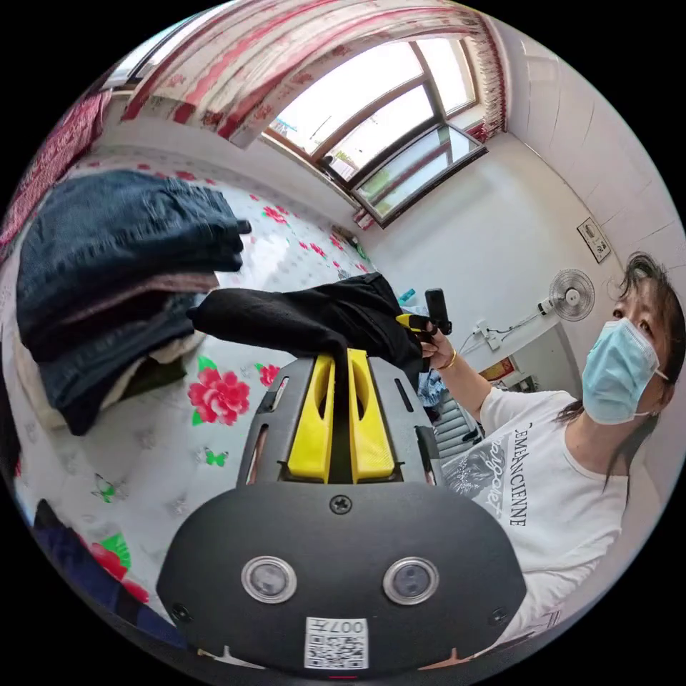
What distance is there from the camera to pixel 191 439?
311 mm

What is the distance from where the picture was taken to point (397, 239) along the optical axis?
2.09 m

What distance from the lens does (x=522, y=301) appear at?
1.54m

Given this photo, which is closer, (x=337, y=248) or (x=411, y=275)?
(x=337, y=248)

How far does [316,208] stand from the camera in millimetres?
1705

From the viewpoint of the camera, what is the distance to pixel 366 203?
182.0 cm

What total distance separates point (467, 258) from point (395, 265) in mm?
820

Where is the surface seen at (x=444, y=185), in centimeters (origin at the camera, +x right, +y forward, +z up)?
(111.0, 164.5, 181.4)

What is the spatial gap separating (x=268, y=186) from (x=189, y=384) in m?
1.66

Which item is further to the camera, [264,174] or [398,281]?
[398,281]

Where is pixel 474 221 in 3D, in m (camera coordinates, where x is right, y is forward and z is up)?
(1.372, 1.609, 1.327)

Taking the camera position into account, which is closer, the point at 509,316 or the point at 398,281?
the point at 509,316

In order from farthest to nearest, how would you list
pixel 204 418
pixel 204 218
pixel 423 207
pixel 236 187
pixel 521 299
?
1. pixel 423 207
2. pixel 521 299
3. pixel 236 187
4. pixel 204 418
5. pixel 204 218

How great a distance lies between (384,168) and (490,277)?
64.90 inches

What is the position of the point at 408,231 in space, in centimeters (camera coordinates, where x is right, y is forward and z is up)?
(72.2, 200.5, 131.9)

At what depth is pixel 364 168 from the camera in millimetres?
1681

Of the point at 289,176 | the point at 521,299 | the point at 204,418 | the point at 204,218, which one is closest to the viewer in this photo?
the point at 204,218

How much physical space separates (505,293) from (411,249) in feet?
3.70

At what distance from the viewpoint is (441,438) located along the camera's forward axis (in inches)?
80.21

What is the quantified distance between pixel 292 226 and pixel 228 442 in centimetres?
141.8

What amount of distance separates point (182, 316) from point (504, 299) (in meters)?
2.39

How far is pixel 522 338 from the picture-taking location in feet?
5.26

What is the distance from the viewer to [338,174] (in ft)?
5.35
